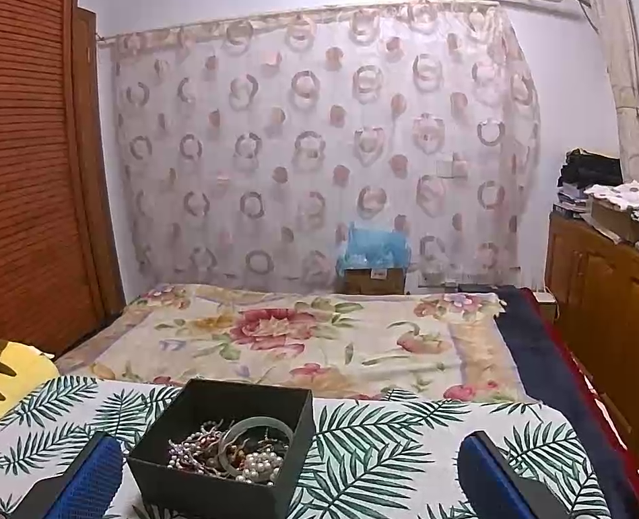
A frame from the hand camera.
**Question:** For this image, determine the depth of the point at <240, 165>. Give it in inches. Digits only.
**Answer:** 85.8

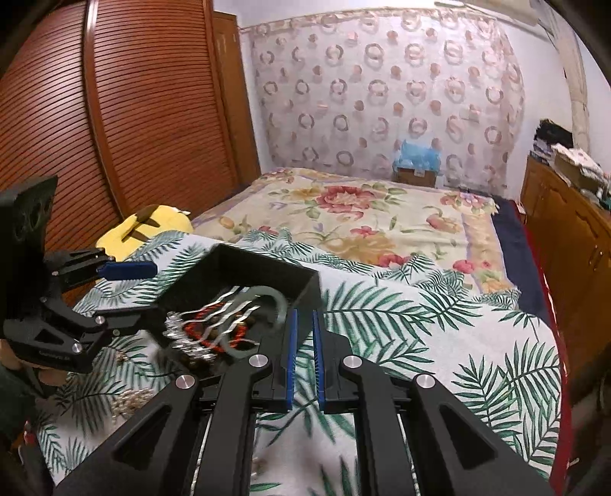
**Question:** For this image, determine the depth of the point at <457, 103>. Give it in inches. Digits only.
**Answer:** 47.5

